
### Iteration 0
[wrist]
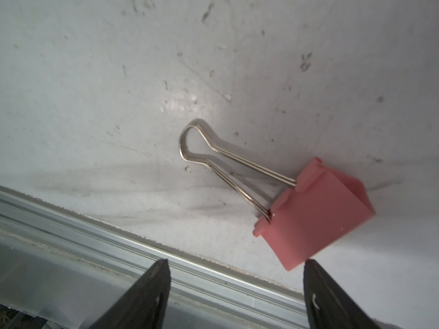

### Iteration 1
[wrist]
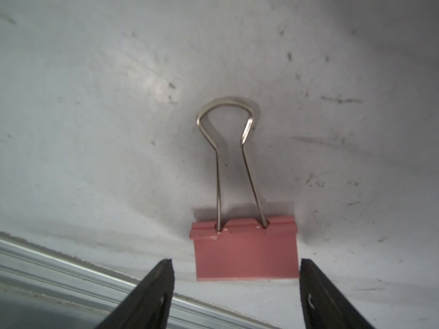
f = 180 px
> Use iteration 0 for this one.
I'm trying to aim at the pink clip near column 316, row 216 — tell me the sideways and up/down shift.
33 millimetres to the right / 35 millimetres up.
